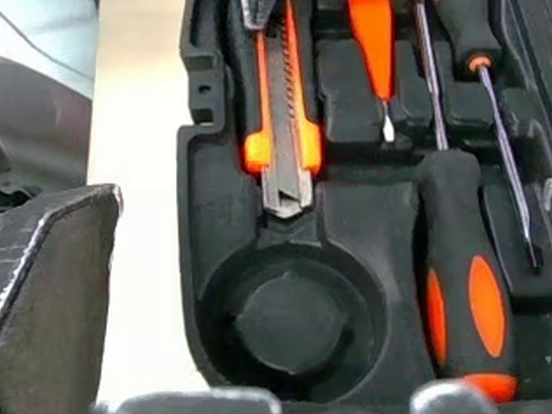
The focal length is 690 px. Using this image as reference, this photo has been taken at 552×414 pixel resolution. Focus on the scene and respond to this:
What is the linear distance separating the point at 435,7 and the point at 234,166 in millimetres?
121

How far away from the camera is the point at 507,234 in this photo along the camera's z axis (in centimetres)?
23.2

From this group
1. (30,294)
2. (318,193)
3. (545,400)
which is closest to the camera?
(30,294)

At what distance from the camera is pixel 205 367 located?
7.68 inches

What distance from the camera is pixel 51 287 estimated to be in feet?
0.235

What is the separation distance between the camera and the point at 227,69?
0.866 feet

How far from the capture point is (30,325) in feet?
0.217

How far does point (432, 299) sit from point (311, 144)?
7.0 cm

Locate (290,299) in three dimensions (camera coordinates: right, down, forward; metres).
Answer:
(0.005, 0.029, 0.217)

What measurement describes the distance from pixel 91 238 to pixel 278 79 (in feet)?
0.599

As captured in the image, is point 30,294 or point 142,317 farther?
point 142,317

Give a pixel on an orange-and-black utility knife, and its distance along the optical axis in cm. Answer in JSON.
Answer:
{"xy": [282, 128], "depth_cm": 24.8}

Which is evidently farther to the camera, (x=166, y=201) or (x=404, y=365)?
(x=166, y=201)

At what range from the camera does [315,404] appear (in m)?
0.198

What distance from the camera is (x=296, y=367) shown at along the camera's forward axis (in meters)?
0.206

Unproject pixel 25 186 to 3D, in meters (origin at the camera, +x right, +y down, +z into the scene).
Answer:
(-0.156, -0.014, 0.431)

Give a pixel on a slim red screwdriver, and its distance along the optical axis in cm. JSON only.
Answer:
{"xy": [367, 13], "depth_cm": 28.2}

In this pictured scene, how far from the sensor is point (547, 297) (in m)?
0.220
